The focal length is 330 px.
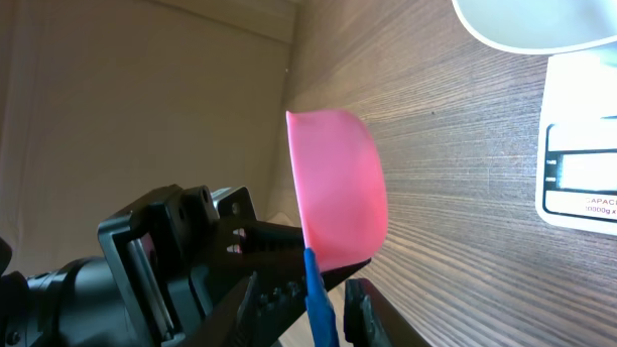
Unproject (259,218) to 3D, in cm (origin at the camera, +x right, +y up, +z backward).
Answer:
(-12.7, -11.7, -85.2)

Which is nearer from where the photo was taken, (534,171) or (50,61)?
(534,171)

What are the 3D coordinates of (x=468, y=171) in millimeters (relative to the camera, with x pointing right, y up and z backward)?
(137, 1, -280)

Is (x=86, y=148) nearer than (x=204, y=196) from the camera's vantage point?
No

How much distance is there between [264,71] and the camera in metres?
0.84

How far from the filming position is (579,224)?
0.18 metres

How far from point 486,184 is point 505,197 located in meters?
0.02

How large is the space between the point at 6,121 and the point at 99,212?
0.870 ft

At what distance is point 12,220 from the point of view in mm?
705

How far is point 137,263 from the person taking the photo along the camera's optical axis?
123 millimetres

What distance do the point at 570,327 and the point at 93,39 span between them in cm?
91.9

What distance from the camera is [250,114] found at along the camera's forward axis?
83.4 centimetres

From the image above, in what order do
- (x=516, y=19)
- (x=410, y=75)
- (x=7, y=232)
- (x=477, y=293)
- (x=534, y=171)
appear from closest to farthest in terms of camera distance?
(x=516, y=19) < (x=534, y=171) < (x=477, y=293) < (x=410, y=75) < (x=7, y=232)

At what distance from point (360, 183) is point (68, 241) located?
2.787 feet

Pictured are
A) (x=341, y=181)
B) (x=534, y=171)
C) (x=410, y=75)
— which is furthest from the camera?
(x=410, y=75)

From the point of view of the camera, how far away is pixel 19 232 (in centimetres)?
71.0

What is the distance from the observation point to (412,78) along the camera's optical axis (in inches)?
14.57

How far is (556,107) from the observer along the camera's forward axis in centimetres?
19.8

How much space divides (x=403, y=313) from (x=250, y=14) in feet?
2.52

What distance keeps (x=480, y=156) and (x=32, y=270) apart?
91.5 cm

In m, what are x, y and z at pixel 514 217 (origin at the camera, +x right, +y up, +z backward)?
(0.150, -0.032, -0.236)

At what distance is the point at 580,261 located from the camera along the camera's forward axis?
19.5cm
